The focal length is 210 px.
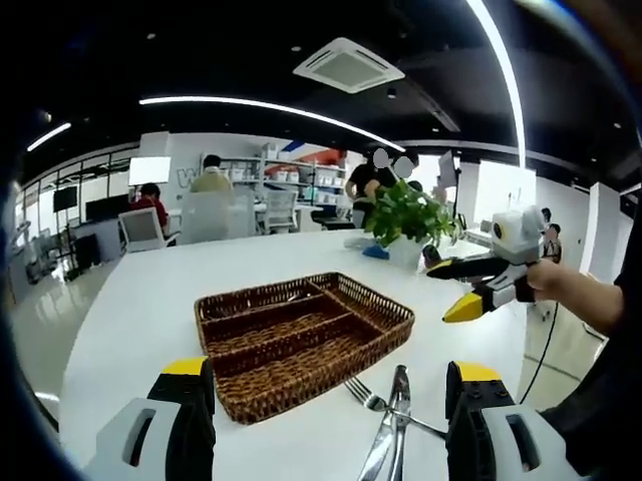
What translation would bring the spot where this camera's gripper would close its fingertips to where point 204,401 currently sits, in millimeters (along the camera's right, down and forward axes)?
(-50, 7, -65)

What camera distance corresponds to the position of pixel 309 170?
452.4 cm

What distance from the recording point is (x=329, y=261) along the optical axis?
30.81 inches

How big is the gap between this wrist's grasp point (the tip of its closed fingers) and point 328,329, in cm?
22.6

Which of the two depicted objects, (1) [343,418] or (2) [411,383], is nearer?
(1) [343,418]

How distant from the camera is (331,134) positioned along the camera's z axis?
4567 mm

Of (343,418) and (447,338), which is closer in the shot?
(343,418)

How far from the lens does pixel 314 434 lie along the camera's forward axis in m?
0.183

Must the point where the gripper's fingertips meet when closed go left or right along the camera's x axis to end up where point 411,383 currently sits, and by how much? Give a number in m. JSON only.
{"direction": "right", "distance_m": 0.123}

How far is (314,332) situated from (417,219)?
55.0 centimetres

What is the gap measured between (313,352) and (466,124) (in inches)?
186.53

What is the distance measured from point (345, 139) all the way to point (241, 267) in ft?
17.506

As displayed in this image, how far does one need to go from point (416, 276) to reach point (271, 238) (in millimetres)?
703

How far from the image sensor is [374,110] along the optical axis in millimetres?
3302

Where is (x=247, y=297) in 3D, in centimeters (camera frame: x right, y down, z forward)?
(-17.5, 7.7, 40.4)

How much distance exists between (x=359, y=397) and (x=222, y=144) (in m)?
4.922

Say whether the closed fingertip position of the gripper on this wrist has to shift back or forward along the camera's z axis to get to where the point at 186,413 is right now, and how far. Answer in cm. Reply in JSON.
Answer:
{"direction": "back", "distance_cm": 7.7}

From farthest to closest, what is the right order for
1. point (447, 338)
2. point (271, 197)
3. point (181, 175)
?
point (181, 175)
point (271, 197)
point (447, 338)

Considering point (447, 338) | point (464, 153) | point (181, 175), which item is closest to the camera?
point (447, 338)

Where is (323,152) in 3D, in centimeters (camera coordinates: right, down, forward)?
(-23.4, -274.8, 495.5)

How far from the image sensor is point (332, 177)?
5234 millimetres

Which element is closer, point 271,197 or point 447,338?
point 447,338

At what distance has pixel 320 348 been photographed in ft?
1.075

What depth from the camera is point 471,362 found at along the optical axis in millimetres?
295

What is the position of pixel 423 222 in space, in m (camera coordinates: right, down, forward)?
(0.314, -0.126, 0.674)

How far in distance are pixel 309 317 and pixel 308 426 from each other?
232 mm

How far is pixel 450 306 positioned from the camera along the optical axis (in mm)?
503
